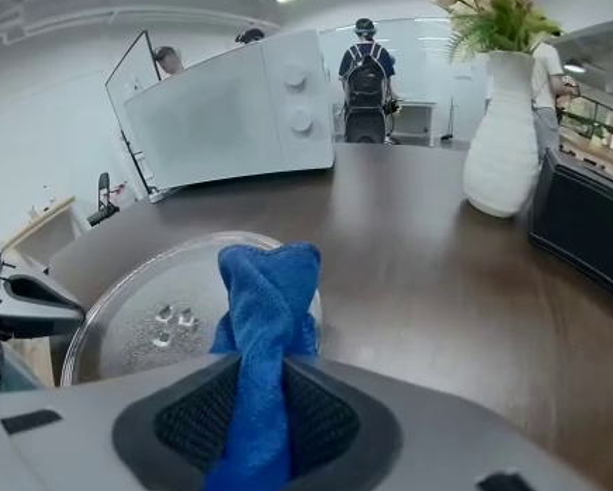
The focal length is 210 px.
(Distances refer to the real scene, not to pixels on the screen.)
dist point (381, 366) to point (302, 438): 0.073 m
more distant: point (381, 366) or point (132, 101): Point (132, 101)
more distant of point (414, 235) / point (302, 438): Point (414, 235)
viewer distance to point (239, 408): 0.086 m
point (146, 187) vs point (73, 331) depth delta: 2.070 m
